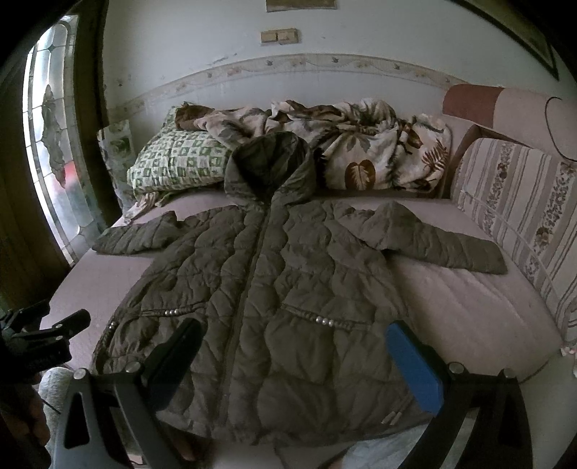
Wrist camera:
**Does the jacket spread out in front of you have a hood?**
Yes, the jacket has a hood.

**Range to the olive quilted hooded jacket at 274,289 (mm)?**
Estimated at 372 millimeters.

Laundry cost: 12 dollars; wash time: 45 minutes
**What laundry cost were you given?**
The laundry cost I was given is 12 dollars.

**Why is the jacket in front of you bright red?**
The jacket isn't bright red; it is a dark olive-grey.

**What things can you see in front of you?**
I can see a quilted hooded jacket, a mattress, a green and white pillow, a leaf-print blanket, a patterned cushion and my gripper fingers.

